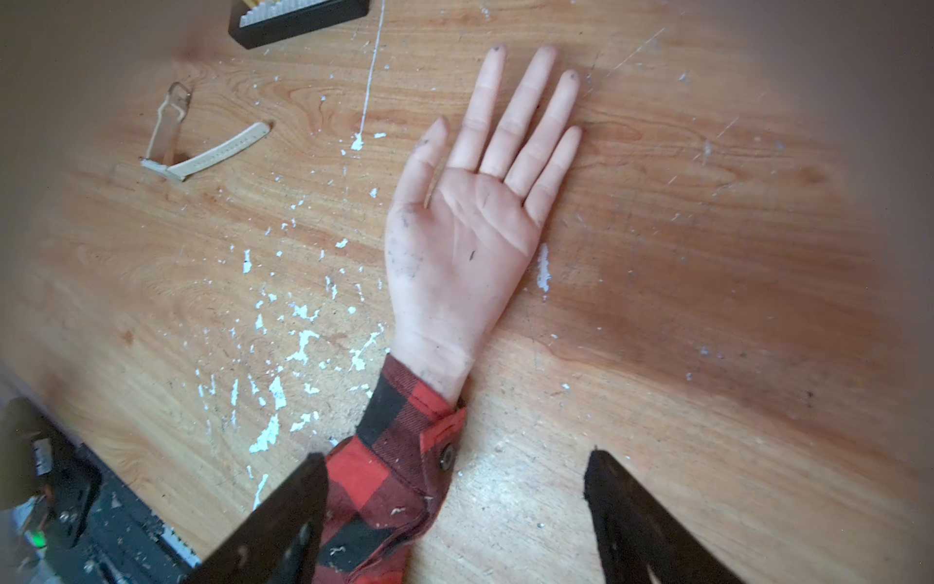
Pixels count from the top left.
Must the jaws be moved left so they line up with the red-and-black plaid sleeve at [390, 465]? True or false? True
tcp to the red-and-black plaid sleeve at [390, 465] along the approach axis, how far
(in cm) Number only. 4.7
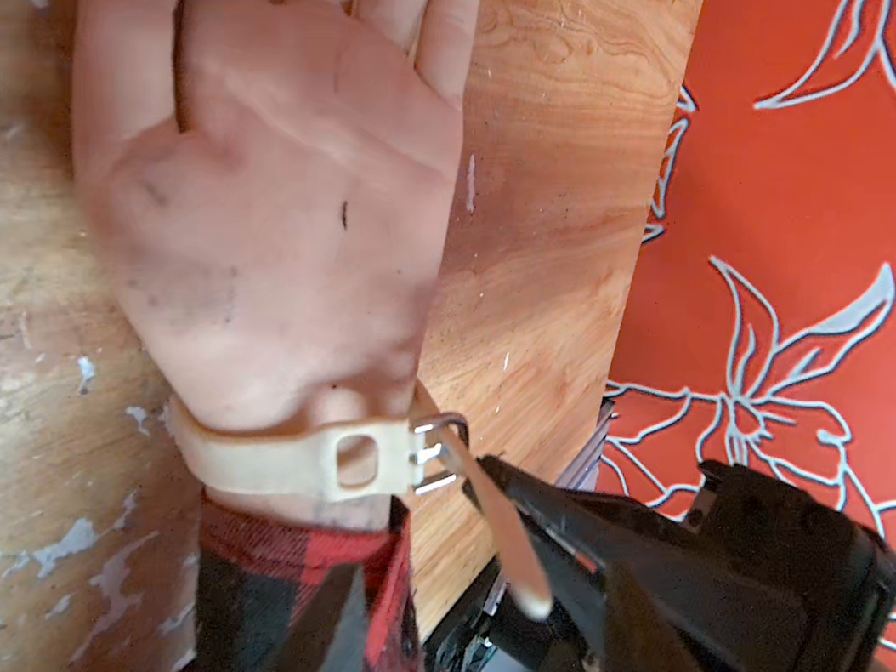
Must the jaws be moved left so they line up with the red plaid sleeve at [262, 568]? True or false? True
tcp to the red plaid sleeve at [262, 568] along the approach axis, how far
(in cm) Number only. 2.9
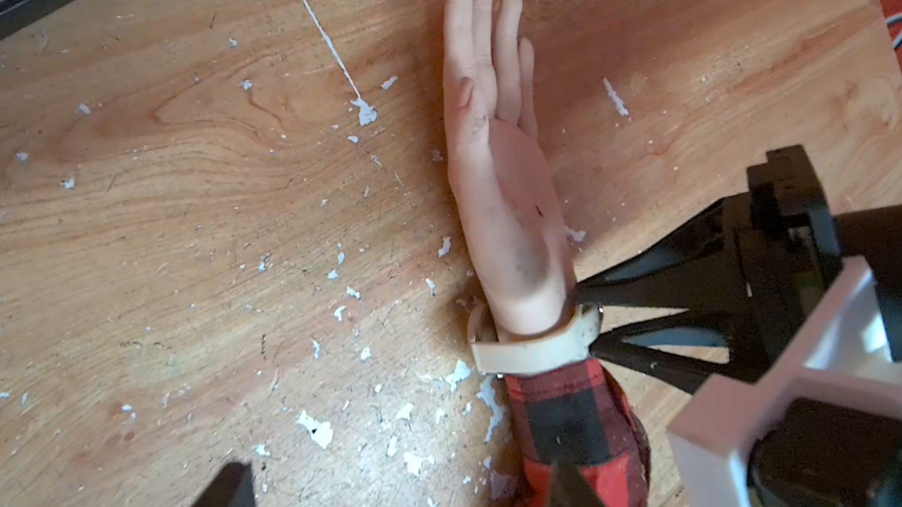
Must the jaws be moved left so they line up with the plaid sleeve at [568, 405]? True or false? False
tcp to the plaid sleeve at [568, 405] along the approach axis, how far
(in cm) Number only. 12.0
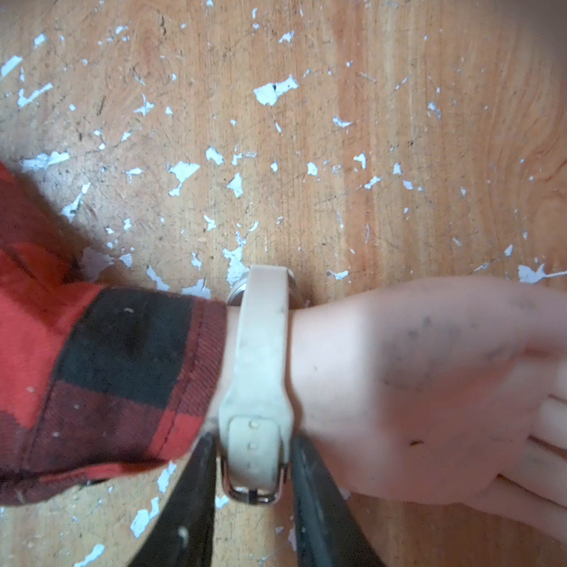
Must the jaws be moved left so they line up with the red-and-black plaid sleeve at [44, 379]? True or false? True
